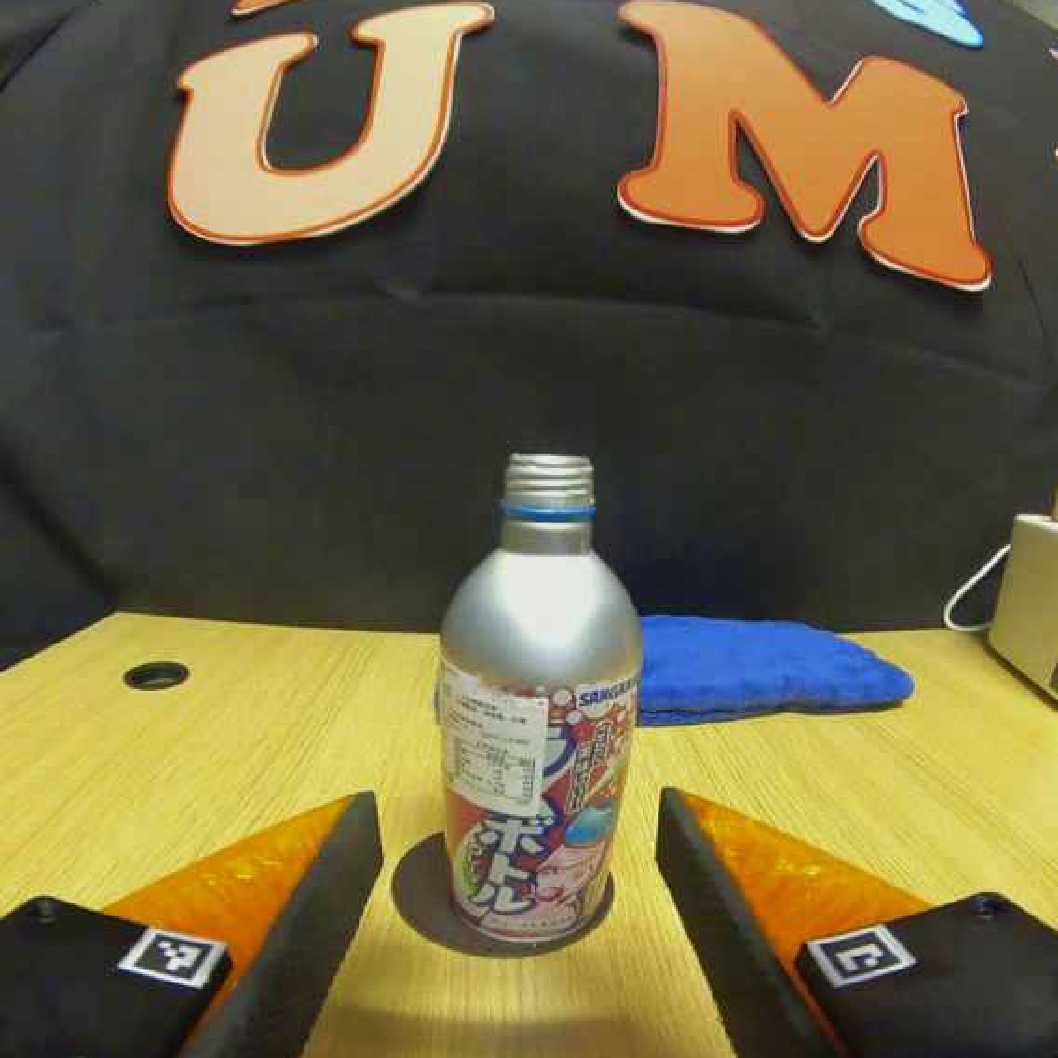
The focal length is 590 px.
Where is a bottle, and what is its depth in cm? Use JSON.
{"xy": [544, 621], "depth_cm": 14.7}
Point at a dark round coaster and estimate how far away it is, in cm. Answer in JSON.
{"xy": [420, 876], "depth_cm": 20.9}
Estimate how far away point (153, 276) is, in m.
0.439
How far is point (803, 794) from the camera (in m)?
0.265
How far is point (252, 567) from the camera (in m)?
0.532
